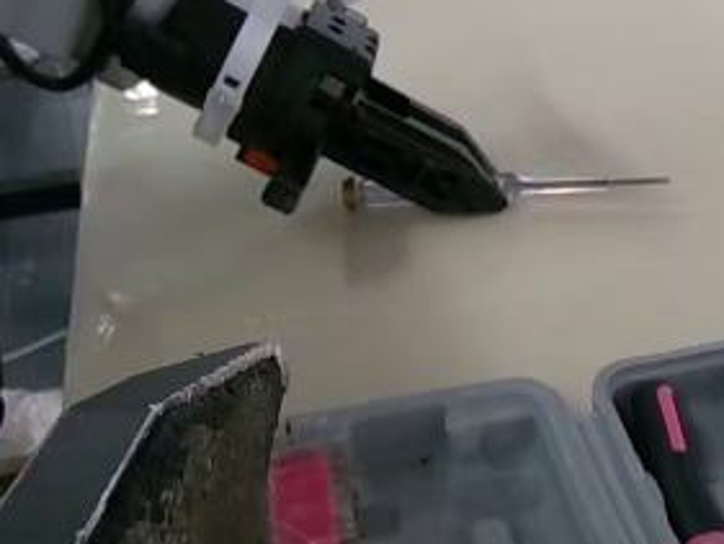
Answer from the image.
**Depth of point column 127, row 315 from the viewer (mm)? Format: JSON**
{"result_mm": 373}

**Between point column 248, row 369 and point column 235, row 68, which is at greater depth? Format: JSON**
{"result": "point column 235, row 68"}

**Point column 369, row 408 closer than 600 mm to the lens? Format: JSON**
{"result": true}

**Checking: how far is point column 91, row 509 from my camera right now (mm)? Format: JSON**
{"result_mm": 66}

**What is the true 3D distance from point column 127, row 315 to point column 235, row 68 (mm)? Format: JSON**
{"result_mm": 95}

